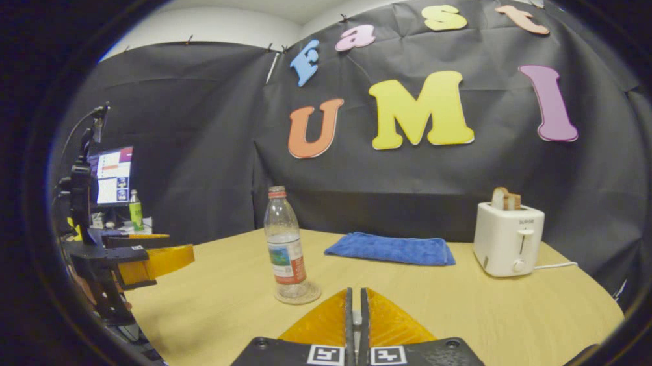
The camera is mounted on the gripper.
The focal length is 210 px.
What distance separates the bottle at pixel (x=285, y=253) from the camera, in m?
0.314 metres.

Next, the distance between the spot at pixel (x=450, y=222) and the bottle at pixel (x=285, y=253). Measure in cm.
51.2 centimetres.

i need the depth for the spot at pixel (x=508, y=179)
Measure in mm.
418 millimetres.

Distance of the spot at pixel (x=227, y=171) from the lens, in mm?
1082 millimetres.

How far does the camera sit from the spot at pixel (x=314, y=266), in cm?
47.4 centimetres.

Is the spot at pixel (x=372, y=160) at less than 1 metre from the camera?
Yes.

